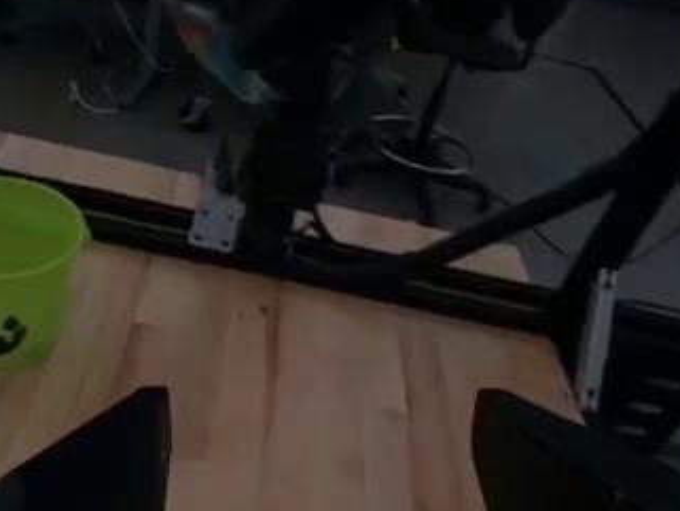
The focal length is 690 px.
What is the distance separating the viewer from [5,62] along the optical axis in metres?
2.923

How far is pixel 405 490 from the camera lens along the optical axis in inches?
23.49

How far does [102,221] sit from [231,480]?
361mm

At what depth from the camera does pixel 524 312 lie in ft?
2.799

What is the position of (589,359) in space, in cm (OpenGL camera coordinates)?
(27.3, -11.5, -77.9)

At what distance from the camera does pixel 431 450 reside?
2.111 ft

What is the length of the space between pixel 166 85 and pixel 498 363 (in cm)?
271.9

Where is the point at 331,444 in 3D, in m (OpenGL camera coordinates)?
(-0.008, -0.171, -0.615)

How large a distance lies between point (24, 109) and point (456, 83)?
7.535ft

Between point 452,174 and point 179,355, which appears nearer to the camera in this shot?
point 179,355

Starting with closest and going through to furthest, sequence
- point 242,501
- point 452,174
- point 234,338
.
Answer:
point 242,501
point 234,338
point 452,174

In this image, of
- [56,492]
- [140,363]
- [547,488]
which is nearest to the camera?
[56,492]

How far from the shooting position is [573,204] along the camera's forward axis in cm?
75.9

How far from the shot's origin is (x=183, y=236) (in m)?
0.782

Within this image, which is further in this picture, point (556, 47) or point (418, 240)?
point (556, 47)

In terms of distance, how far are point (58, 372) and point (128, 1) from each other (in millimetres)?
3049

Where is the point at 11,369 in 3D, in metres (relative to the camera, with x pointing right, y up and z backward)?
(-0.290, -0.100, -0.573)

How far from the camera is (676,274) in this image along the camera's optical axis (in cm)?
295.3

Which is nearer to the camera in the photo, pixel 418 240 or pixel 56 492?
pixel 56 492

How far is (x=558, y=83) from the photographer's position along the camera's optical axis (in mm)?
4402

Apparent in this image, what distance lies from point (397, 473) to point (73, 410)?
0.952 feet

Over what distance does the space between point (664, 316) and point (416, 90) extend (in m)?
2.629

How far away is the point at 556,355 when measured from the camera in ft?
2.711
